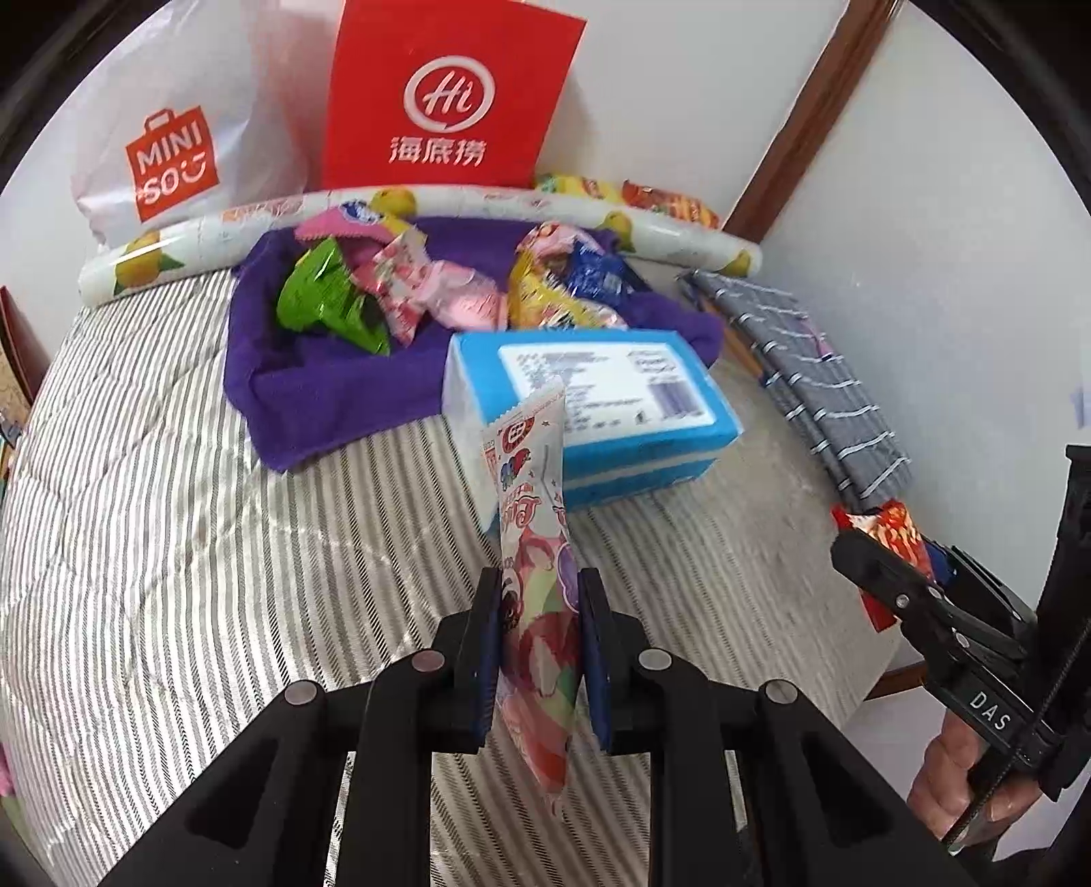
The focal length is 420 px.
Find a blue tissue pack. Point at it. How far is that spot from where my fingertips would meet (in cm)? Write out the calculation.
Where the fingertips would meet: at (536, 583), depth ≈ 13.1 cm
Blue tissue pack: at (593, 403), depth ≈ 19.9 cm
Forward = object depth - fingertip depth = 19.9 - 13.1 = 6.8 cm
Right of the fingertips ≈ 2.7 cm
Down from the fingertips ≈ -6.9 cm
Straight-line distance = √(forward² + right² + down²) = √(6.8² + 2.7² + (-6.9)²) = 10.1 cm
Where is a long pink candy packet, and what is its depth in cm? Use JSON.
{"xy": [536, 559], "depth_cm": 10.6}
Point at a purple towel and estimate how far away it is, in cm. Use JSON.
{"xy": [327, 381], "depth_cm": 19.1}
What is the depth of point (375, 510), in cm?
20.0
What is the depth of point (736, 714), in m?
0.063
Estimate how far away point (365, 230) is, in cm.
22.8
